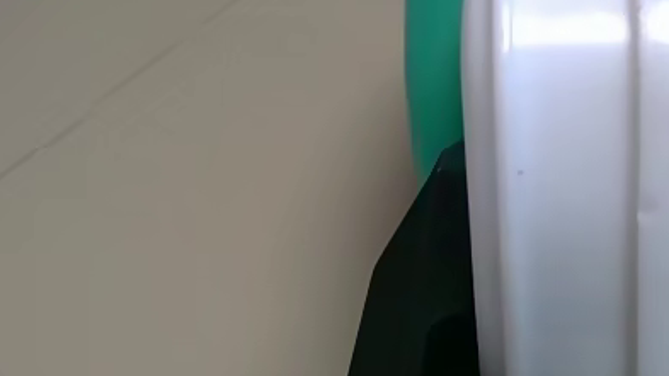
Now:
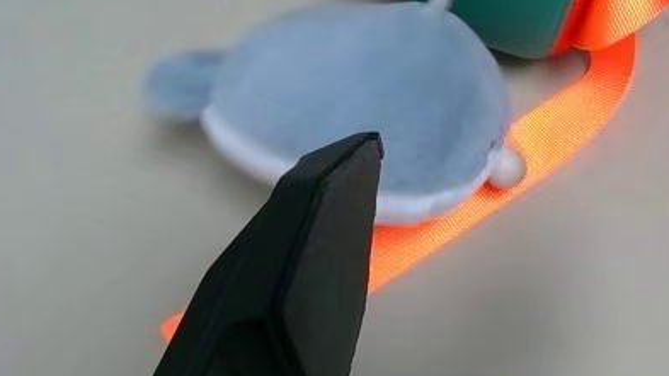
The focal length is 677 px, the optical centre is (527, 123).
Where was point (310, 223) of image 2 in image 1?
on the gripper
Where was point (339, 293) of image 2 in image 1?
on the gripper
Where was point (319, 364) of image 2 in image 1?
on the gripper
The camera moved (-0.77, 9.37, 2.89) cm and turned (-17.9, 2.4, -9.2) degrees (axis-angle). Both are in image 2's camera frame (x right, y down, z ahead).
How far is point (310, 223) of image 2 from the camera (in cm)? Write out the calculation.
In image 1: it moves with the camera, so can't triangulate
Depth ≈ 9.0 cm
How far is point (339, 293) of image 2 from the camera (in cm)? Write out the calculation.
In image 1: it moves with the camera, so can't triangulate
Depth ≈ 9.7 cm
